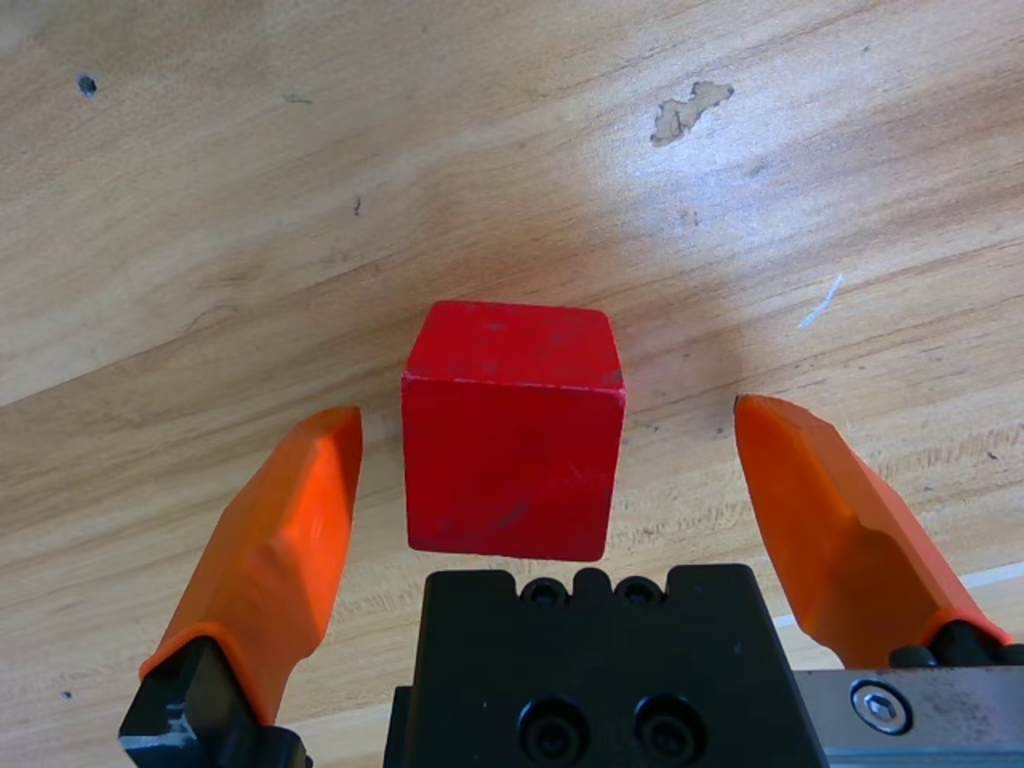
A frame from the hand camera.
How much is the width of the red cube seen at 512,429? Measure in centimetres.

3.8 centimetres.

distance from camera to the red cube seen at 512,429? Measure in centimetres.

10.9 centimetres.

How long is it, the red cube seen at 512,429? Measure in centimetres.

5.3 centimetres.

